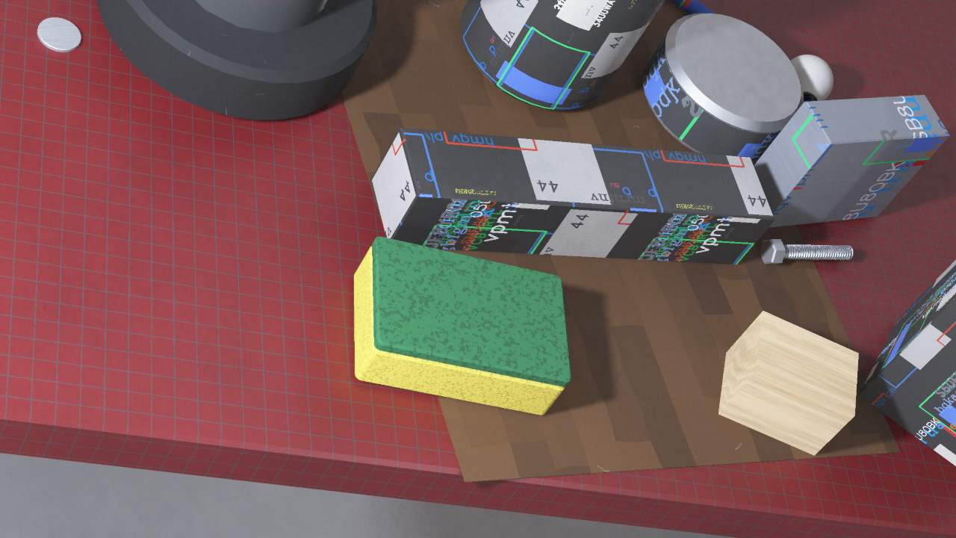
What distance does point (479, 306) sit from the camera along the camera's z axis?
2.716ft

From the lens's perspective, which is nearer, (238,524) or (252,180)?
(252,180)

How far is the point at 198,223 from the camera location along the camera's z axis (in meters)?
0.834

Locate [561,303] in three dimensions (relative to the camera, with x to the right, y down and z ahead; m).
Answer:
(0.038, 0.016, 0.849)

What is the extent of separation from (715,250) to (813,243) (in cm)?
7.9

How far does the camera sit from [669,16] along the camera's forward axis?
41.76 inches

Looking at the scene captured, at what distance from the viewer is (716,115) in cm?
97.4

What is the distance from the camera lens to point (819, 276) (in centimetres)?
97.9

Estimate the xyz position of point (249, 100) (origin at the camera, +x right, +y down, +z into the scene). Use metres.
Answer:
(-0.107, -0.079, 0.867)

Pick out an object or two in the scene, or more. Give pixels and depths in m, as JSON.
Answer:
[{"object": "can", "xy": [721, 86], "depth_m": 0.984}, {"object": "box", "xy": [847, 157], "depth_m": 0.950}]

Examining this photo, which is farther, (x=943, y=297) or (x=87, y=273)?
(x=943, y=297)

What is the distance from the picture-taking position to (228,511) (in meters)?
1.703

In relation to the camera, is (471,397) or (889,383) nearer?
(471,397)

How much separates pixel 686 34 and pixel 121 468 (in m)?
0.871

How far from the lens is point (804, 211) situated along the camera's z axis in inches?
38.76

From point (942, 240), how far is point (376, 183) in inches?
13.63

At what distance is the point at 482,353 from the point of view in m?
0.812

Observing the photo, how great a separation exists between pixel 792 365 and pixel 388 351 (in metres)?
0.204
